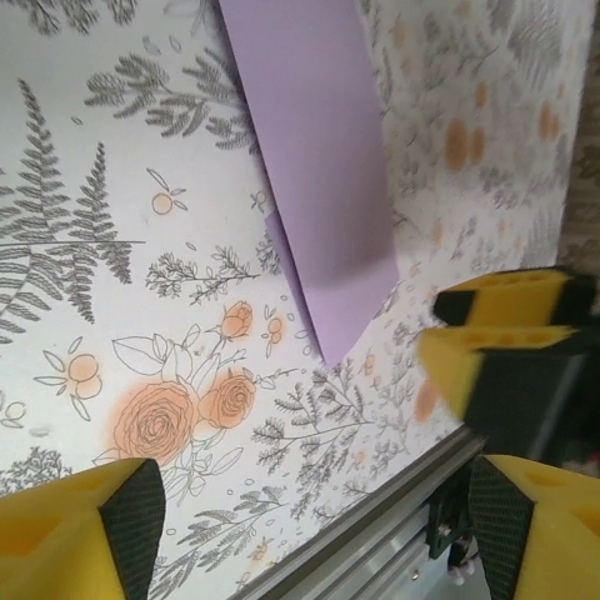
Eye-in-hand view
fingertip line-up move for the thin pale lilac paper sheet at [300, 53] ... 0.5 centimeters to the left / 7.7 centimeters up
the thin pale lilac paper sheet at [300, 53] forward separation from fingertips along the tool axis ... 18.5 centimeters
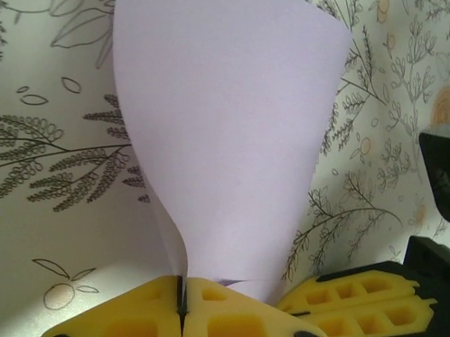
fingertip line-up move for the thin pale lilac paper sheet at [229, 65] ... 1.6 centimeters to the right / 5.1 centimeters up
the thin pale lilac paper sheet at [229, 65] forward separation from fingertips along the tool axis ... 5.1 centimeters
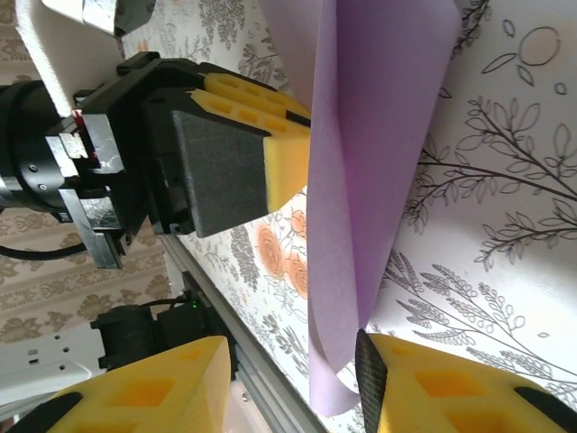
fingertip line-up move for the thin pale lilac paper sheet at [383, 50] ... 3.1 centimeters to the right / 7.3 centimeters up
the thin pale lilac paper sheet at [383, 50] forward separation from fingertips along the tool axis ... 6.2 centimeters
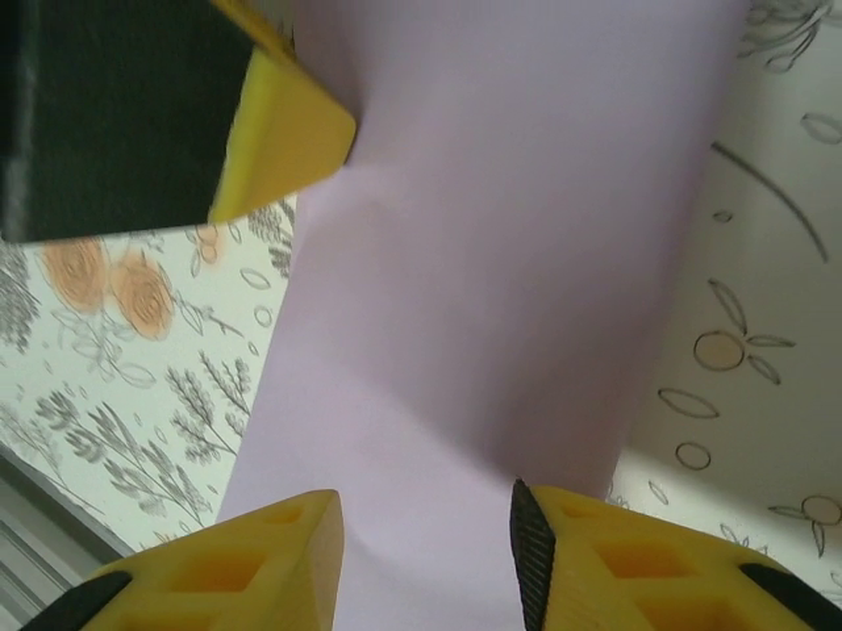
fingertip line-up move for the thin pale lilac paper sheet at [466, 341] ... 0.9 centimeters to the right / 1.6 centimeters up
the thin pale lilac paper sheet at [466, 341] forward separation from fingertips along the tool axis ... 3.6 centimeters
